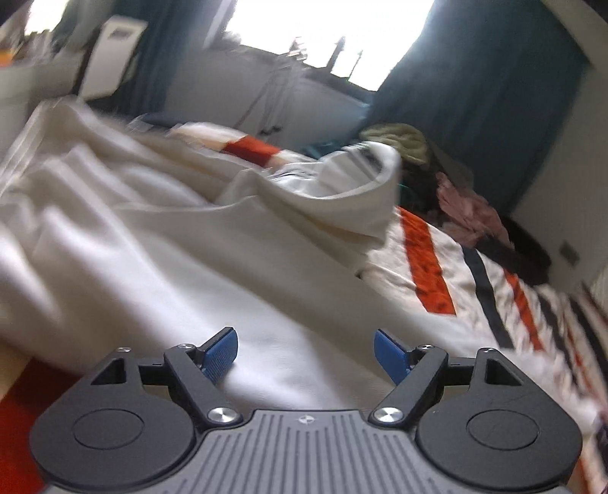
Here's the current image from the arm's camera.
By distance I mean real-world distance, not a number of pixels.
distance pixel (103, 125) to pixel (171, 426): 38.5 cm
pixel of the striped bedspread: (429, 266)
depth at pixel (219, 117): 150.5 cm
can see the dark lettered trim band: 0
